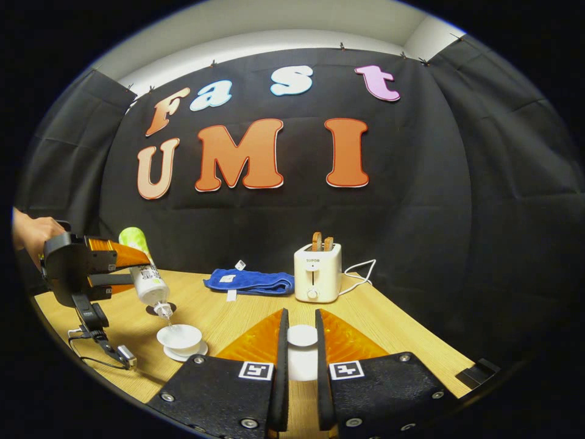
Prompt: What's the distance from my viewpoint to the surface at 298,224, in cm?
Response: The surface at 298,224 sits about 70.2 cm away.

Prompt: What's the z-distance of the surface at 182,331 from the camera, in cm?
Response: 23.7 cm.

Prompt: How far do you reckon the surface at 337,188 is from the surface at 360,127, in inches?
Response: Best guess: 11.1 in.

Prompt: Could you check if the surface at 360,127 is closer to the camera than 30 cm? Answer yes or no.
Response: No.

